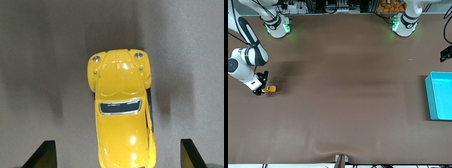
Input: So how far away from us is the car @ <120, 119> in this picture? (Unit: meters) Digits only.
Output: 0.148
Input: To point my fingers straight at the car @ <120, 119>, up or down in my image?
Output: up
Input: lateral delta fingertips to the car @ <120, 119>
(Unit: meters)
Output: 0.002 to the right
